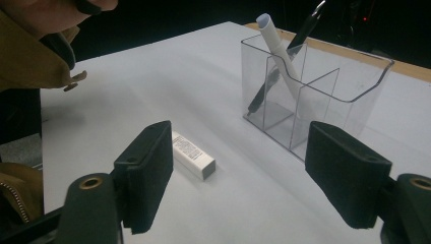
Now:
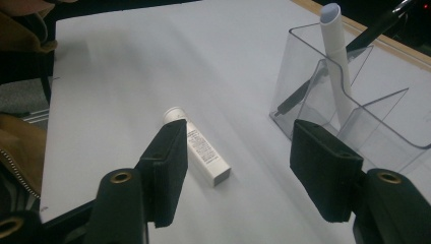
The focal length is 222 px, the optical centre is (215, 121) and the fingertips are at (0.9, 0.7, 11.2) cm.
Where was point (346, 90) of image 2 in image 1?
[291, 75]
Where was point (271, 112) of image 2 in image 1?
[244, 114]
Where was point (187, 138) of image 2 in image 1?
[173, 142]
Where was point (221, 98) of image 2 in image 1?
[198, 110]
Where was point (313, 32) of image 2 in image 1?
[259, 39]
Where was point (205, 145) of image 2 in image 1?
[190, 146]
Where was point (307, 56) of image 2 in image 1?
[258, 57]
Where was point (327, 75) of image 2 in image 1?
[279, 73]
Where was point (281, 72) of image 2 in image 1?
[243, 77]
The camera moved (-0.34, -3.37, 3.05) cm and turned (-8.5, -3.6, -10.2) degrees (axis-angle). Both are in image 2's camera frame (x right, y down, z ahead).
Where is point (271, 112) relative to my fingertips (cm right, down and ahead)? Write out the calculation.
In image 1: (244, 114)
Lens distortion: small
Corrected for the turn = (244, 114) rotated by (8.5, 3.6, 10.2) degrees = (263, 87)
Disparity in y = 87 − 112 = -25 px
Pixels from centre = 87 − 121 = -34 px
Depth = (focal length × move down − pixels from centre × move ahead) ÷ disparity = (222 × (-3.37) − (-34) × 3.05) ÷ (-25) = (-748.14 − (-103.7)) ÷ (-25) = -644.44 ÷ (-25) = 25.8 cm
Right of the camera = (x − centre x) × depth ÷ focal length = (271 − 215) × 25.8 ÷ 222 = 6.5 cm
Down from the camera = (y − centre y) × depth ÷ focal length = (112 − 121) × 25.8 ÷ 222 = -1.0 cm
Offset = (right, down, depth) − fingertips = (6.5, -1.0, 25.8) − (0.9, 0.7, 11.2) = (5.6, -1.7, 14.6) cm
If I closed now, would that point be between the fingertips? no
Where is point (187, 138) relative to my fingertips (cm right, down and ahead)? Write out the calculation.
In image 1: (173, 142)
Lens distortion: small
Corrected for the turn = (173, 142) rotated by (8.5, 3.6, 10.2) degrees = (187, 103)
Disparity in y = 103 − 138 = -35 px
Pixels from centre = 103 − 121 = -18 px
Depth = (focal length × move down − pixels from centre × move ahead) ÷ disparity = (222 × (-3.37) − (-18) × 3.05) ÷ (-35) = (-748.14 − (-54.9)) ÷ (-35) = -693.24 ÷ (-35) = 19.8 cm
Right of the camera = (x − centre x) × depth ÷ focal length = (187 − 215) × 19.8 ÷ 222 = -2.5 cm
Down from the camera = (y − centre y) × depth ÷ focal length = (138 − 121) × 19.8 ÷ 222 = 1.5 cm
Offset = (right, down, depth) − fingertips = (-2.5, 1.5, 19.8) − (0.9, 0.7, 11.2) = (-3.4, 0.8, 8.6) cm
If I closed now, would that point be between the fingertips? no
